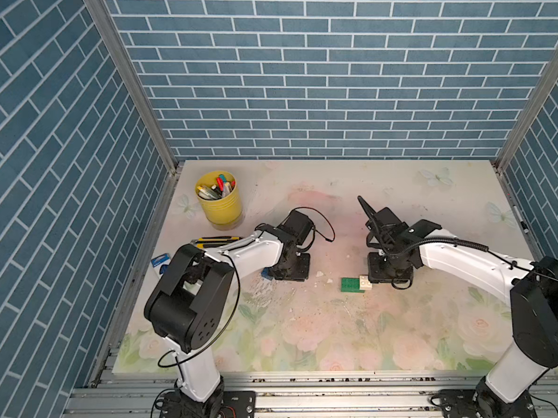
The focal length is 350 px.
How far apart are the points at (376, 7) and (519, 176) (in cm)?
74.4
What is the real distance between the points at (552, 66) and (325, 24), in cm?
64.4
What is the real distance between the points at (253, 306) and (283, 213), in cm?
30.7
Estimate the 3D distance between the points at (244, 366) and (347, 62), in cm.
83.3
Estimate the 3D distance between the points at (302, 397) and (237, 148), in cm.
81.1
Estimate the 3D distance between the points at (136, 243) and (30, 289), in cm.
38.6
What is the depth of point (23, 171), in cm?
64.5
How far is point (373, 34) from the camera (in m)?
0.911
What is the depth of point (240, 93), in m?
1.046
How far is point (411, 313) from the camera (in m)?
0.902
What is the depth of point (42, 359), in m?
0.693
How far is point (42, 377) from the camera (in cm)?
68.8
